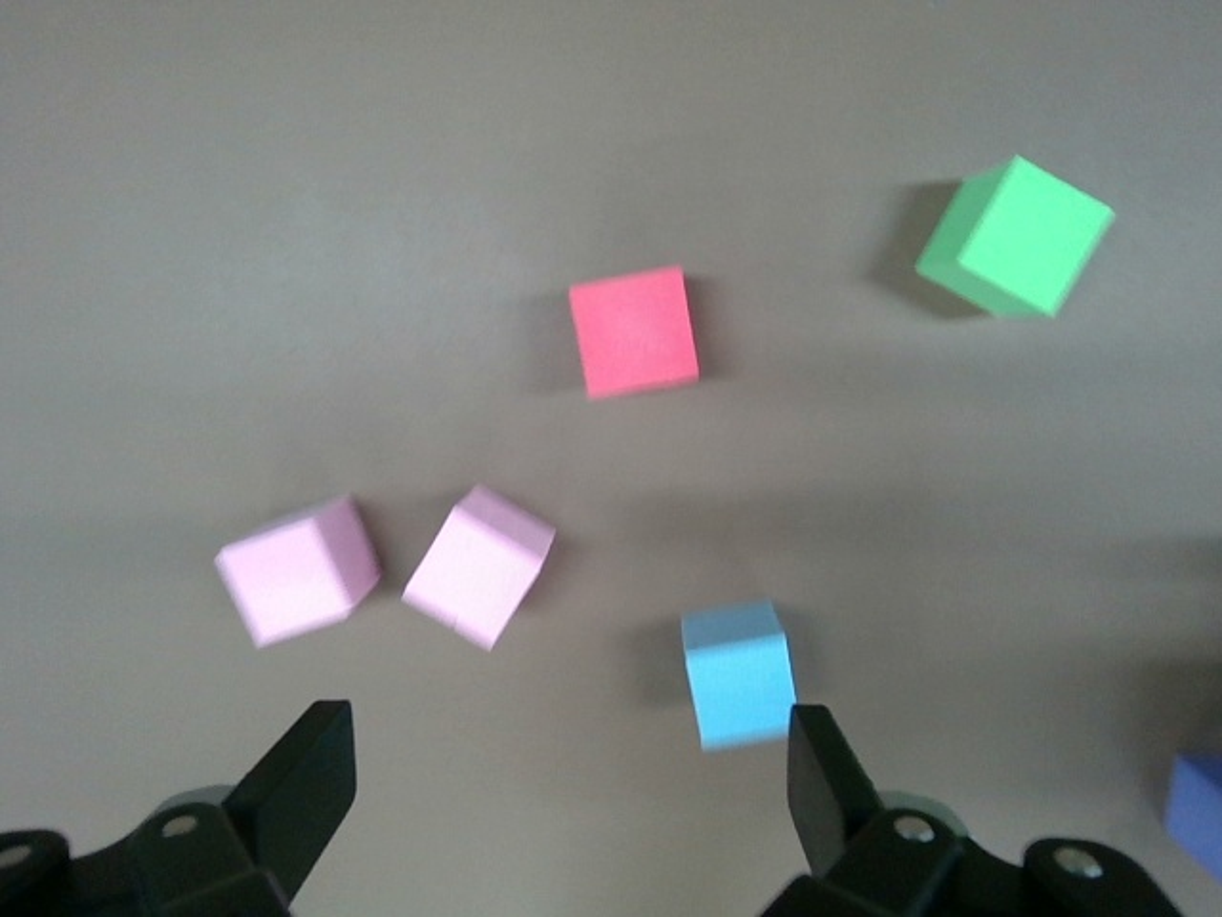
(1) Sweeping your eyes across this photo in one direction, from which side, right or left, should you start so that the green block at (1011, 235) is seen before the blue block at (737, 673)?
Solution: Right.
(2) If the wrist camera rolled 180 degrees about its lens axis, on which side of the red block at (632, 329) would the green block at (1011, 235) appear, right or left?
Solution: Left.
